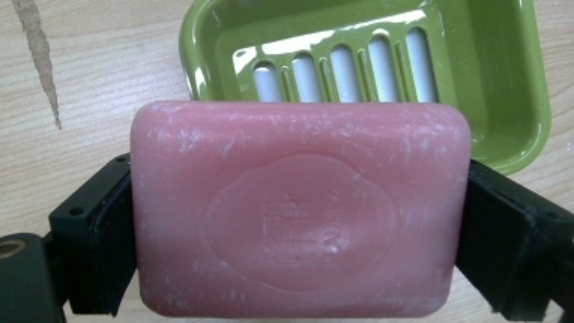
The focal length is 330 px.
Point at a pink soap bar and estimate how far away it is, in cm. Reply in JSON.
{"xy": [299, 215], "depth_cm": 7.3}
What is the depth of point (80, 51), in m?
0.147
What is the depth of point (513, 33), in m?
0.123
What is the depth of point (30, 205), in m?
0.149
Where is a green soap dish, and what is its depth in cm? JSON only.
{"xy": [514, 78], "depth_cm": 12.7}
